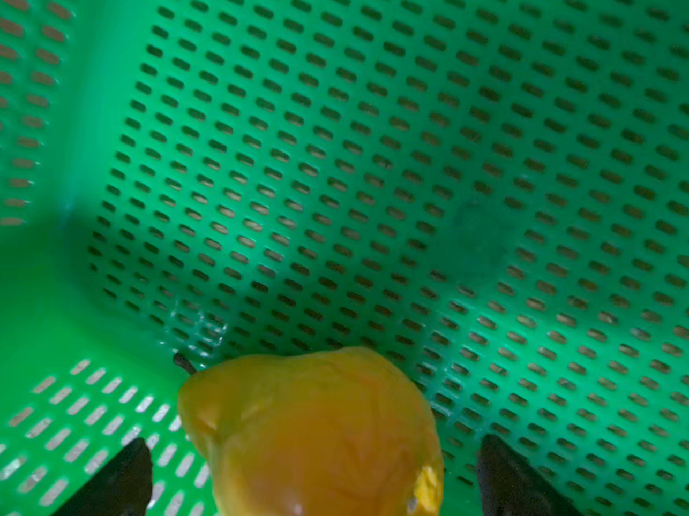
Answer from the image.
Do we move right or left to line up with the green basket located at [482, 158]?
right
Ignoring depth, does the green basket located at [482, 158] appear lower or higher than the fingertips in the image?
higher
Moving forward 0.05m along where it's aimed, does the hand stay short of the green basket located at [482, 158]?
yes
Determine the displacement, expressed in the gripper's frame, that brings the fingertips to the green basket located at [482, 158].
0.056m right, then 0.059m up, then 0.062m forward
